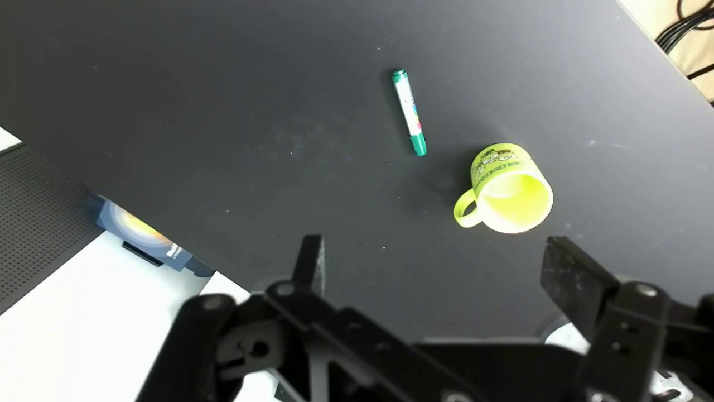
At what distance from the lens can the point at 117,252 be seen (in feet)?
3.89

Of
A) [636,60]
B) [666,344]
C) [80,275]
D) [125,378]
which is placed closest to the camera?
[666,344]

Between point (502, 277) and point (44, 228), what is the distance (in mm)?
1139

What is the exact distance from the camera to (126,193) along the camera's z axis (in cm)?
68.6

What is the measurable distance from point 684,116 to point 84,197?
4.595 ft

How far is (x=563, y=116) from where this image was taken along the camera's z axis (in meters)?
0.54

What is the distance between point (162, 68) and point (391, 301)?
0.52m

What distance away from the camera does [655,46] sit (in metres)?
0.48

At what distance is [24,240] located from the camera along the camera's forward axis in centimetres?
102.7

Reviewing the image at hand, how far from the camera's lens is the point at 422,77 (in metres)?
0.53

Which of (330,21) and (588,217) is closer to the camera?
(330,21)

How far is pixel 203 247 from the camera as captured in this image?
721 mm

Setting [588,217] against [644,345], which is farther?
[588,217]

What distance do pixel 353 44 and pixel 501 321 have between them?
0.52m

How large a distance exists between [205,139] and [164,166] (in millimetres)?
92

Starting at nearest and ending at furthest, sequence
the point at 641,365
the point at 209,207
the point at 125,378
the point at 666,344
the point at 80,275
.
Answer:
the point at 641,365
the point at 666,344
the point at 209,207
the point at 125,378
the point at 80,275

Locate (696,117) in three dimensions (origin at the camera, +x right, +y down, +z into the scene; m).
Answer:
(0.422, -0.107, 0.514)

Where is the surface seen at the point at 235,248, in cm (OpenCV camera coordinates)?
(-21.7, 8.0, 71.3)

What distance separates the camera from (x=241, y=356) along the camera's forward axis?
0.11m

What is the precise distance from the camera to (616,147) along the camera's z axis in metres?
0.55

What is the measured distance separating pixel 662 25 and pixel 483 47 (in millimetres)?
1018

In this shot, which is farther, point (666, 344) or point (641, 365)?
point (666, 344)

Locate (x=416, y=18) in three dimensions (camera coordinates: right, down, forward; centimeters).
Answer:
(6.9, -22.6, 50.2)
